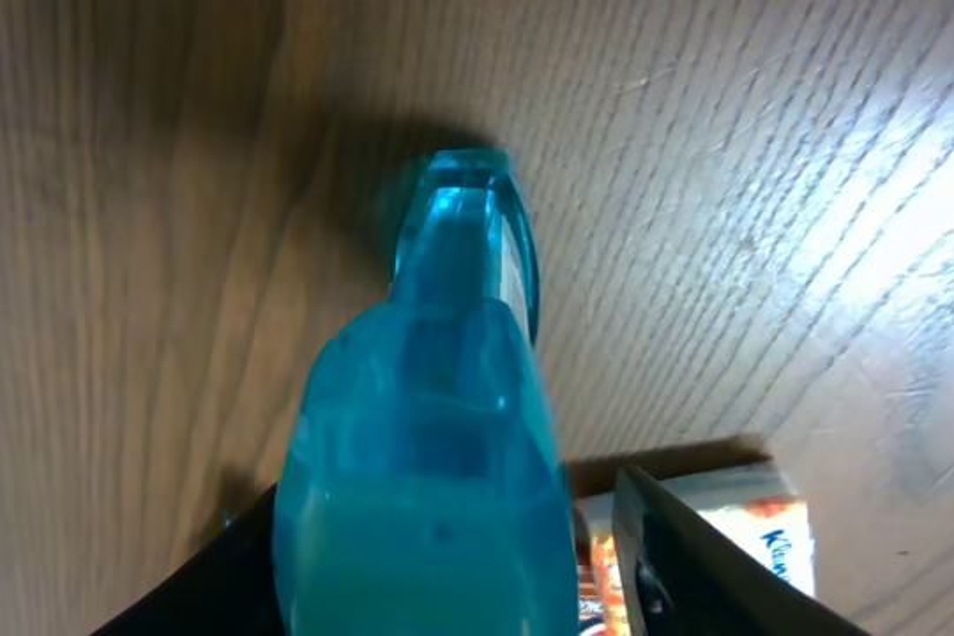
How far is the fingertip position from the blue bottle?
33 mm.
